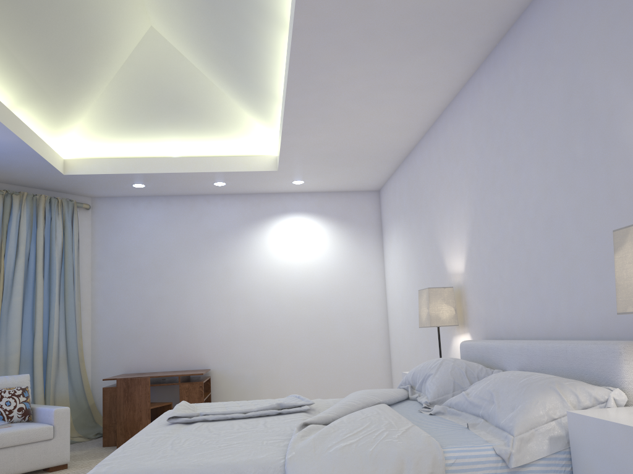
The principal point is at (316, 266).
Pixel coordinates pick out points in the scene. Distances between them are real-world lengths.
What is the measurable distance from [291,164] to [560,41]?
2.96m

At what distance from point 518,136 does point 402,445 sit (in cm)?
189

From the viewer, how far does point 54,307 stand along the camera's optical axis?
17.6 ft

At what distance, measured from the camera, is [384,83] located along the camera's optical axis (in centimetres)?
357

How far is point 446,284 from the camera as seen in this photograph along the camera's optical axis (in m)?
4.16

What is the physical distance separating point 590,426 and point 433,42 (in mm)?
2257

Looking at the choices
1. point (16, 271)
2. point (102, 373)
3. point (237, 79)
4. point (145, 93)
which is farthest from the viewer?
point (102, 373)

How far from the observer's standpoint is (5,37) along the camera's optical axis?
11.6ft

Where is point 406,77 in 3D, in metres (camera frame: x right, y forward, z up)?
(0.57, 3.50, 1.21)

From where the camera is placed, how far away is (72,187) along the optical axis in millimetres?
5529

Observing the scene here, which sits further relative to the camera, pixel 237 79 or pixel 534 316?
pixel 237 79

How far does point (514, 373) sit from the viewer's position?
2236 mm

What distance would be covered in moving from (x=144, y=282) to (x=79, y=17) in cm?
282

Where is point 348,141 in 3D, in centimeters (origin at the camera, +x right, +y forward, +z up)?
(27, 461, 105)

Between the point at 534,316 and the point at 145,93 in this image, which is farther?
the point at 145,93

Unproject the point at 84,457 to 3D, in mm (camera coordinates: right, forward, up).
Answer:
(-1908, 4499, -1570)

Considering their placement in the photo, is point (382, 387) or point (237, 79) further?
point (382, 387)

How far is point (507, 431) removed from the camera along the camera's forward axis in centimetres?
190

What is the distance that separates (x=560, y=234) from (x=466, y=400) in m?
0.90

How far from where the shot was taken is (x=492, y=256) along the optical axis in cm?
331

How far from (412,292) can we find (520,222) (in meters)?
2.18

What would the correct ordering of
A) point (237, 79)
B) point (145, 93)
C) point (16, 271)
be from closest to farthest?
point (237, 79) < point (145, 93) < point (16, 271)

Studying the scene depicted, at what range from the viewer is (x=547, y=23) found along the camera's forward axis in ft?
8.57
